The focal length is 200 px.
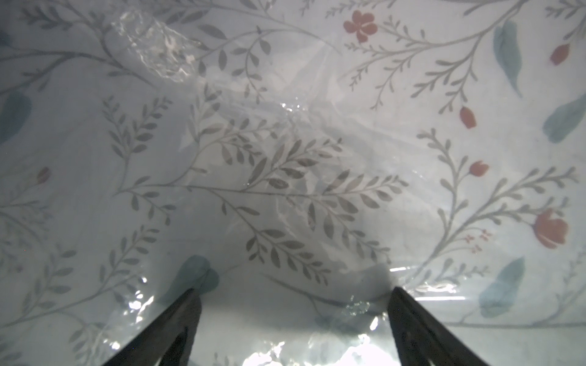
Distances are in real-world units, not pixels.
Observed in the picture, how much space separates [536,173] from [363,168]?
8.1 centimetres

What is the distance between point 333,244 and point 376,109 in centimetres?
6.4

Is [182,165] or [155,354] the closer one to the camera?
[155,354]

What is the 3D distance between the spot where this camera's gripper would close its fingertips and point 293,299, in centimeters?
0.4

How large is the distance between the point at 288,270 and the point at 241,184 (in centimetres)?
4.5

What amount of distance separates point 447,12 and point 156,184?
0.531 ft

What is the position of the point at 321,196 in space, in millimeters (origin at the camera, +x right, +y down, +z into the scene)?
(14, 6, 99)

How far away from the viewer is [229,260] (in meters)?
0.100

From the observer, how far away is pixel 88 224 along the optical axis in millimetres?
101

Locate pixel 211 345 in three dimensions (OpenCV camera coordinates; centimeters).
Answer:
(-4.0, 7.4, 9.9)

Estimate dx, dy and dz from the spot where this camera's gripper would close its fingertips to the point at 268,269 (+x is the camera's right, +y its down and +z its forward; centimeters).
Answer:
(-1.2, -1.1, 0.4)

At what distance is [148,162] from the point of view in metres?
0.101

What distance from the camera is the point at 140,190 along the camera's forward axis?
0.101m

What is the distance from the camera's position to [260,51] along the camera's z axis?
10.1 cm

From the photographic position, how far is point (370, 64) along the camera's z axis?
9.9 cm

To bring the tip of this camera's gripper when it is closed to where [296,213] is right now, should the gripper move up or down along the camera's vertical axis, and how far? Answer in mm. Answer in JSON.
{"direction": "up", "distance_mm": 36}

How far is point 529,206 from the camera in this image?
0.317ft

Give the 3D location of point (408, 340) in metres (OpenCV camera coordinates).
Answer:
(0.046, 0.059, 0.081)

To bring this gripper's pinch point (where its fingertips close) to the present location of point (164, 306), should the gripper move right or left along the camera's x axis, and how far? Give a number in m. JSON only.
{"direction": "left", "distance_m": 0.063}

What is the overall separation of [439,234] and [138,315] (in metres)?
0.150

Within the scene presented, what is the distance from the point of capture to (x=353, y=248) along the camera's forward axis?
0.323 ft

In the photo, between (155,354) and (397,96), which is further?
(397,96)

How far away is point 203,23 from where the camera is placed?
0.102m

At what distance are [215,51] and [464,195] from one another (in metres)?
0.137
